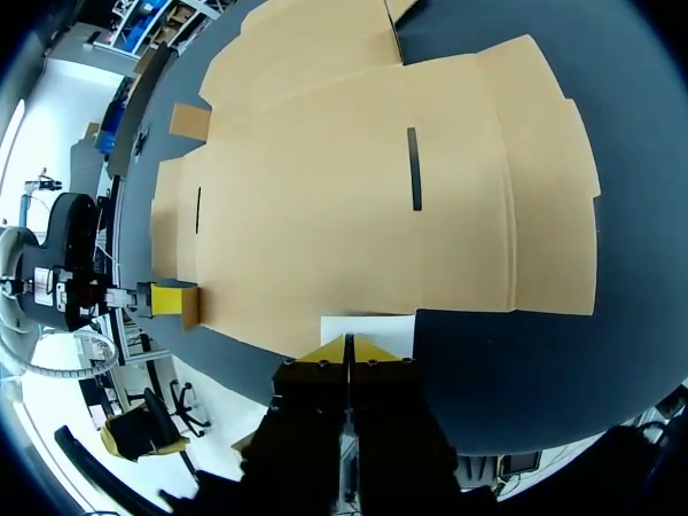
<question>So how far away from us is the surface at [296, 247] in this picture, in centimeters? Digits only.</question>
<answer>13.8</answer>
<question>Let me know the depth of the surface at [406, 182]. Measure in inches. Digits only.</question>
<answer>4.3</answer>
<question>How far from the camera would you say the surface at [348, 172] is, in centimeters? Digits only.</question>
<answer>12.4</answer>
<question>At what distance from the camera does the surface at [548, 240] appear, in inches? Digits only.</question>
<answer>3.0</answer>
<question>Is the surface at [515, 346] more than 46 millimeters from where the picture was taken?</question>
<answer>Yes</answer>
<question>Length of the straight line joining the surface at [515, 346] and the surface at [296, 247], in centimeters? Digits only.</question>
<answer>12.7</answer>
